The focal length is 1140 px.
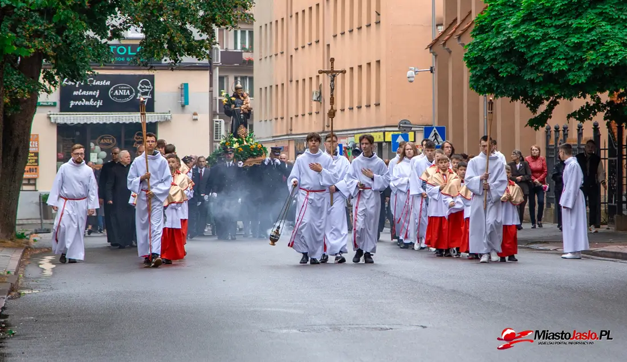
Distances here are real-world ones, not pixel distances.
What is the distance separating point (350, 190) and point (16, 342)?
323 inches

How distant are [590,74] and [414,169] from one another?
3.58 metres

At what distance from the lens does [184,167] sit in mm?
20844

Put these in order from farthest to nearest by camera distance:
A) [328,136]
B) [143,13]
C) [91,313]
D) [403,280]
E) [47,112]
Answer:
[47,112] → [143,13] → [328,136] → [403,280] → [91,313]

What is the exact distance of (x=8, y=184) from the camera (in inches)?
844

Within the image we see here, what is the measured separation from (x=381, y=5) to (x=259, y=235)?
28.3 m

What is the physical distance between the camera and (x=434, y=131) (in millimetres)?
33438

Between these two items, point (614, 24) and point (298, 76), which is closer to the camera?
point (614, 24)

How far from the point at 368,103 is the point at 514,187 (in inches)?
1448

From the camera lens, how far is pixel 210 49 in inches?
961

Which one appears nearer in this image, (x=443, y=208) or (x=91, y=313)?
(x=91, y=313)

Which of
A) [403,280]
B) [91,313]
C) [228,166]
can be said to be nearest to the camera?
[91,313]

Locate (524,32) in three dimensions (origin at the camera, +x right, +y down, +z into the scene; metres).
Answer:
(3.94, -2.76, 21.17)

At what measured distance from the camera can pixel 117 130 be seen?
129ft

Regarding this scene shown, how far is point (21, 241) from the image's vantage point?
847 inches

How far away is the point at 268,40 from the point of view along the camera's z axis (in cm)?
7106

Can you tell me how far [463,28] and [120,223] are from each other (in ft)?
59.6

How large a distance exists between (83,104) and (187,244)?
1813 centimetres

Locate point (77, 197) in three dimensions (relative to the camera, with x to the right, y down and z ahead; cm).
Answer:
(-374, 26, 1798)

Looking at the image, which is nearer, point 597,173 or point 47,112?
point 597,173

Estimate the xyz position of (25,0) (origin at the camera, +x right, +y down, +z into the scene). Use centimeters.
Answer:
(-304, -190, 1199)

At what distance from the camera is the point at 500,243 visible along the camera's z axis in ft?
55.1

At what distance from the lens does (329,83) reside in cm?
5856
